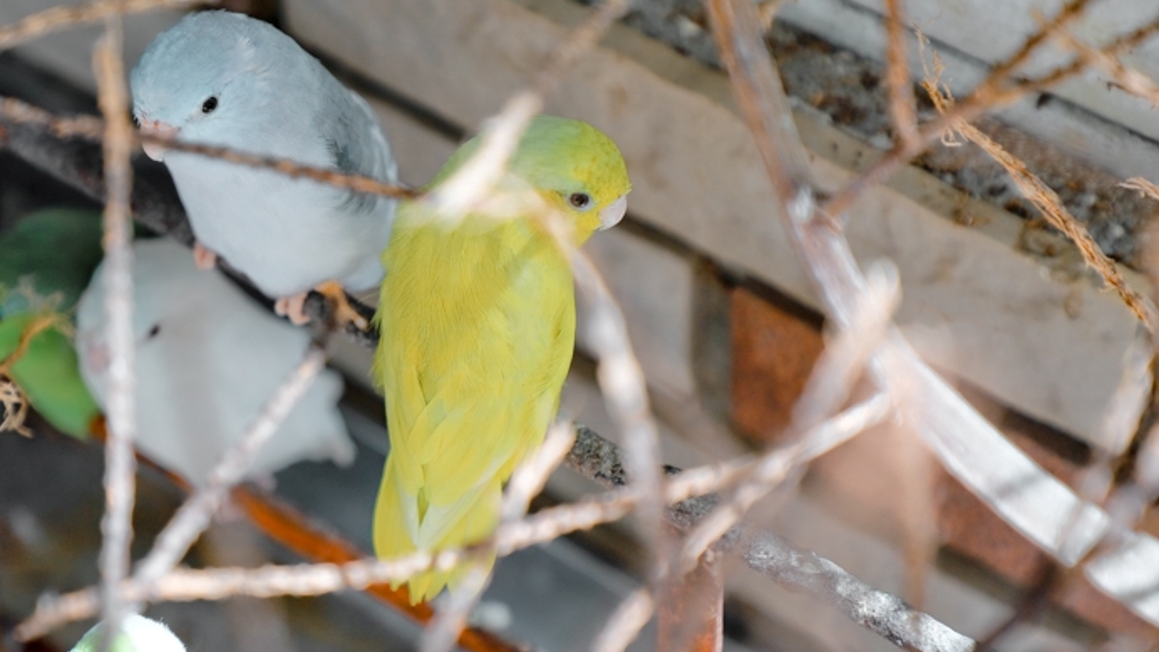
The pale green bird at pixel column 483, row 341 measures 4 centimeters across.
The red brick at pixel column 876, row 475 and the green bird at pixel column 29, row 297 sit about 25 centimeters from each other.
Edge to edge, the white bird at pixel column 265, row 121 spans 5 centimeters.
